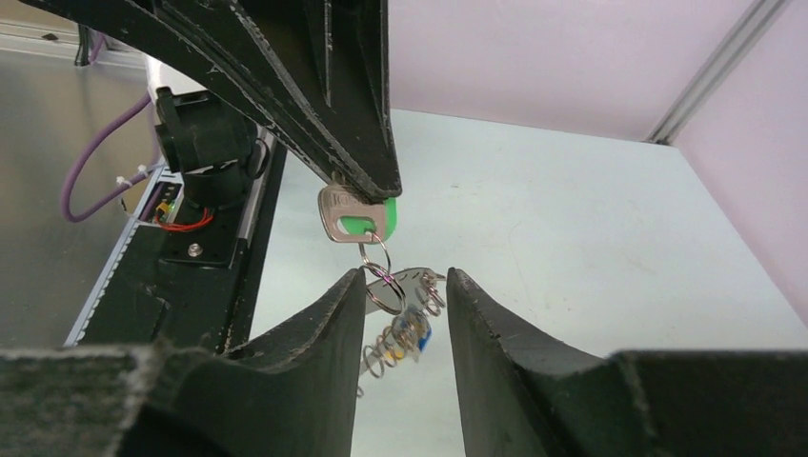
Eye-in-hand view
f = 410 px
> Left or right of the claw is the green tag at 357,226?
left
